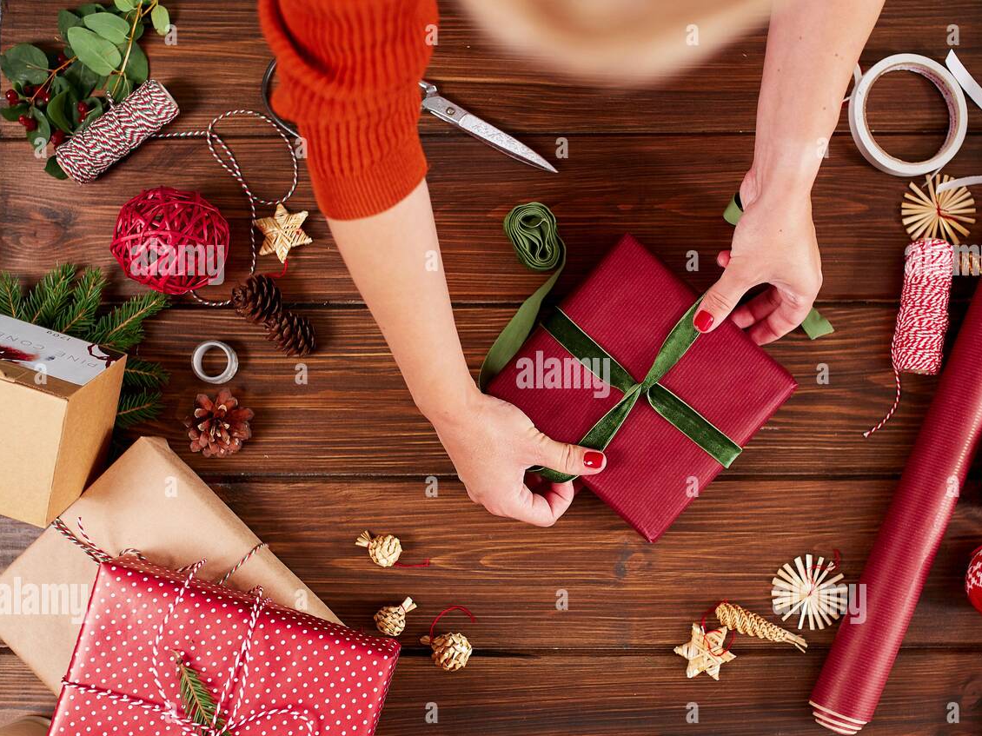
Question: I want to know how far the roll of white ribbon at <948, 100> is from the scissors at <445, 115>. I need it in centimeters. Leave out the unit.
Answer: 34.8

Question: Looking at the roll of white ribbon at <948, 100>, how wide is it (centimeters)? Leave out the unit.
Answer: 8.4

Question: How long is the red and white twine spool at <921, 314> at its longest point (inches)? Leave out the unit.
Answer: 5.4

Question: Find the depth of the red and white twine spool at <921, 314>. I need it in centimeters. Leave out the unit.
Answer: 64.7

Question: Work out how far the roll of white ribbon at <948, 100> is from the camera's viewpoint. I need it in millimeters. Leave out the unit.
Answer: 671

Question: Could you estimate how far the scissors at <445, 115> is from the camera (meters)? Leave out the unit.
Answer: 0.663

